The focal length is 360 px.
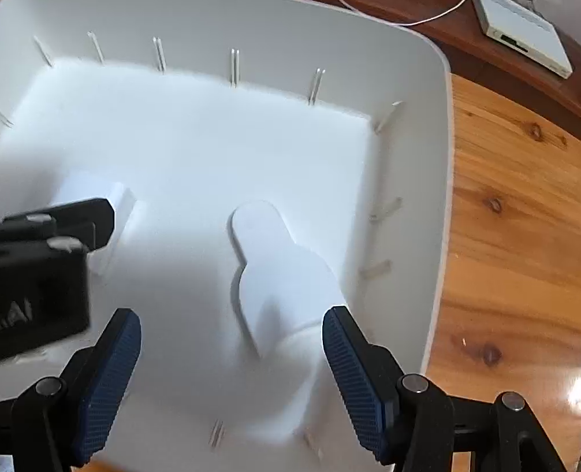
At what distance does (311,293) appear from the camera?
0.19m

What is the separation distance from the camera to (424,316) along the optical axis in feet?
0.44

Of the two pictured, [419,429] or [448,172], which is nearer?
[419,429]

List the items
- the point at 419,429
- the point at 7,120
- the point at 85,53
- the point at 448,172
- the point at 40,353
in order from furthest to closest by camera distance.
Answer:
1. the point at 85,53
2. the point at 7,120
3. the point at 40,353
4. the point at 448,172
5. the point at 419,429

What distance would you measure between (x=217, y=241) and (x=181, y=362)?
0.245 ft

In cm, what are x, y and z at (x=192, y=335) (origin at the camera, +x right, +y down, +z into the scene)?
(-5.5, 5.7, 19.3)

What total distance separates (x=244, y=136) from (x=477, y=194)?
18.0 cm

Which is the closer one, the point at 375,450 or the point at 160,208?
the point at 375,450

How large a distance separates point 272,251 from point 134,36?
18.0 centimetres

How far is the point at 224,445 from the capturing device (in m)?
0.16

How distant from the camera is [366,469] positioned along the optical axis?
0.12 m

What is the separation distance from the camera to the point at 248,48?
0.681 feet

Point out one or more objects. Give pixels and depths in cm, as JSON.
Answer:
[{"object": "wooden table", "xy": [517, 218], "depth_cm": 24.6}]

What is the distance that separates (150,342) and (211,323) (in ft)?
0.12

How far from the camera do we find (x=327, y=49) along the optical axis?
0.20m

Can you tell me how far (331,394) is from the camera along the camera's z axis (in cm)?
19.2

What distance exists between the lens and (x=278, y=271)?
0.19 meters

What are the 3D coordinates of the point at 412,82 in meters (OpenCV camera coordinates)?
(0.078, -0.092, 0.196)
